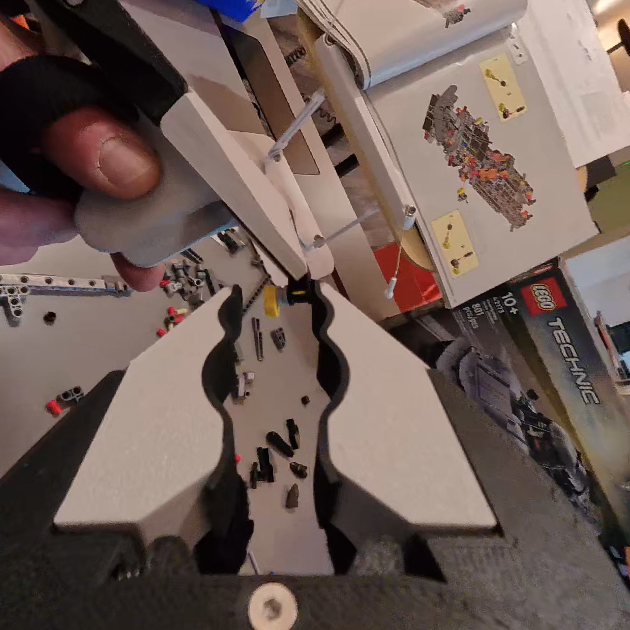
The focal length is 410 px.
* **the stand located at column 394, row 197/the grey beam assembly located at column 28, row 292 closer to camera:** the grey beam assembly
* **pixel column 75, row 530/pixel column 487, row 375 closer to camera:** pixel column 75, row 530
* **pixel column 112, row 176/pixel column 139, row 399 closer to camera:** pixel column 139, row 399
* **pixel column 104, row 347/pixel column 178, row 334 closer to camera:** pixel column 178, row 334
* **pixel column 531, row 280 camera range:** 53.9 cm
